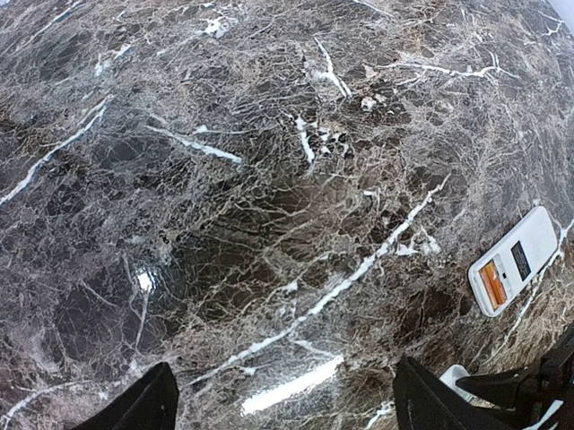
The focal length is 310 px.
(1) Figure out whether point (512, 387) or point (65, 62) is nearer the camera.
Solution: Looking at point (65, 62) and point (512, 387), what sits nearer the lens is point (512, 387).
(2) which one closer to camera, point (440, 139) or point (256, 345)?
Solution: Between point (440, 139) and point (256, 345), the lens is nearest to point (256, 345).
(3) Checking: how far is point (175, 66) from my camera right now?
Solution: Along the camera's viewing axis, point (175, 66) is 0.24 metres out.
